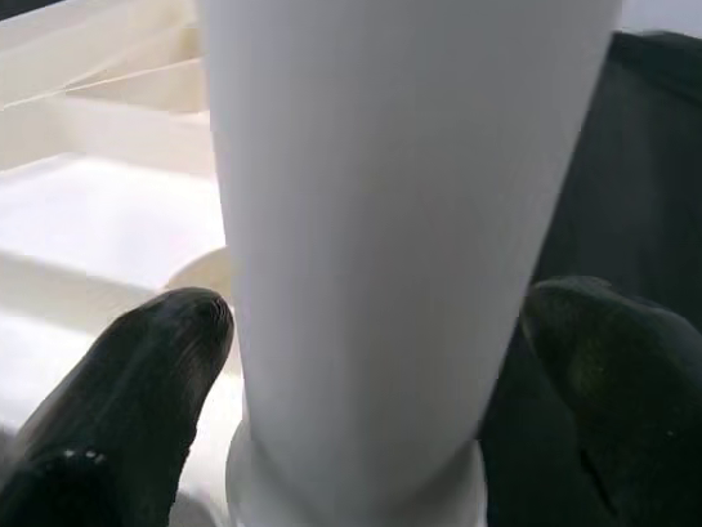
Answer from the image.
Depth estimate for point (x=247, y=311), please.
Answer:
about 7.1cm
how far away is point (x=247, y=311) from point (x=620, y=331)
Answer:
about 5.3cm
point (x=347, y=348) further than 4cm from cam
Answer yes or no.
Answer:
yes
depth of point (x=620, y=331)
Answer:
about 7.6cm
